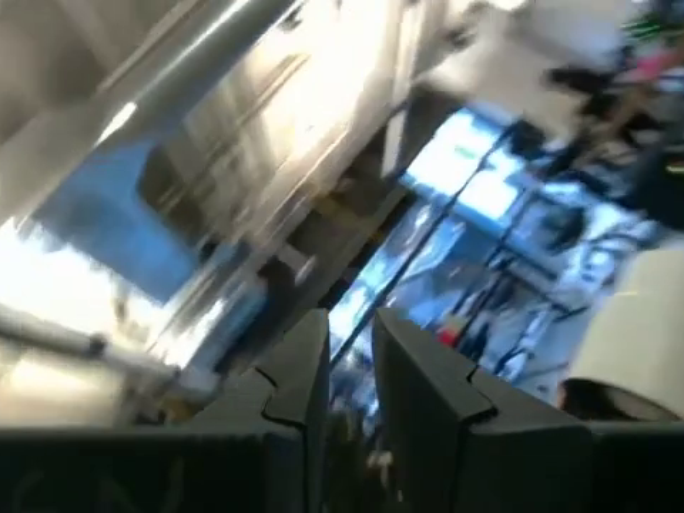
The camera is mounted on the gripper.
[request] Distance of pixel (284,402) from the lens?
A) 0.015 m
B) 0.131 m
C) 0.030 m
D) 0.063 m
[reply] D
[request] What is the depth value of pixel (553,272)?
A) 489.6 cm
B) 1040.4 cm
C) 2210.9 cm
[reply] A
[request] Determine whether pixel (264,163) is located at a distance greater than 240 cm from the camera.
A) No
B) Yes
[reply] B
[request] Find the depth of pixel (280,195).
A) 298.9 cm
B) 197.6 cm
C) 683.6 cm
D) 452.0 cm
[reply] D
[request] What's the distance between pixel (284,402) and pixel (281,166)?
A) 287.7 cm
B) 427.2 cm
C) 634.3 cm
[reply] B
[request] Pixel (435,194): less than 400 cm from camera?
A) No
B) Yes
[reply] A
